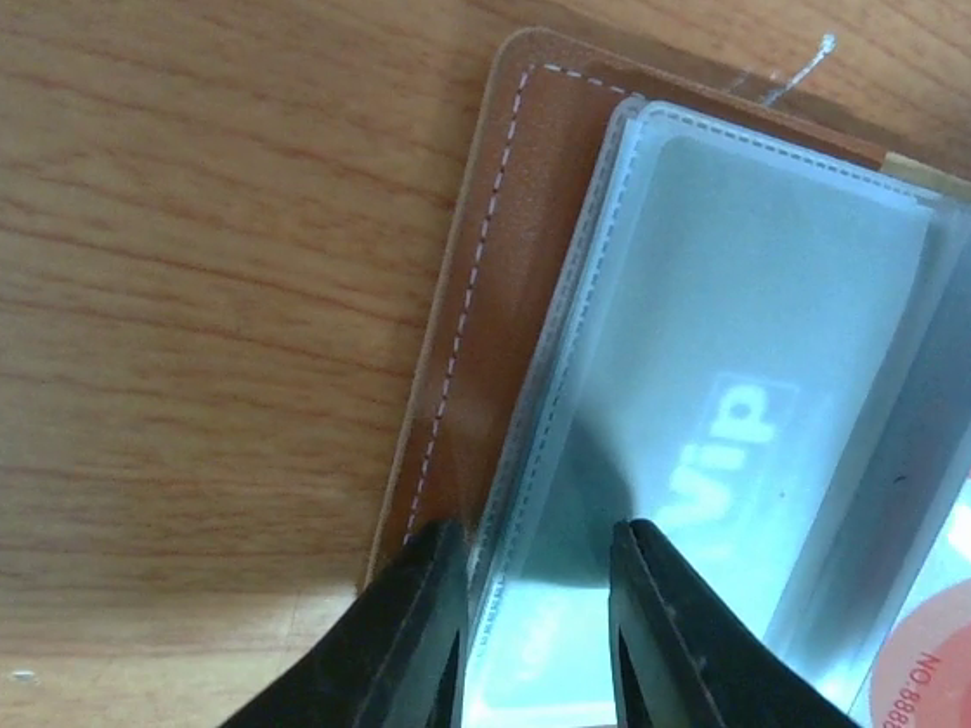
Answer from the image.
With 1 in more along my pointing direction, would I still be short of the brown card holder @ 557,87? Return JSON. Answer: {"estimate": false}
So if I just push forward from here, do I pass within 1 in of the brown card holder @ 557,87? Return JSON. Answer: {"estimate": false}
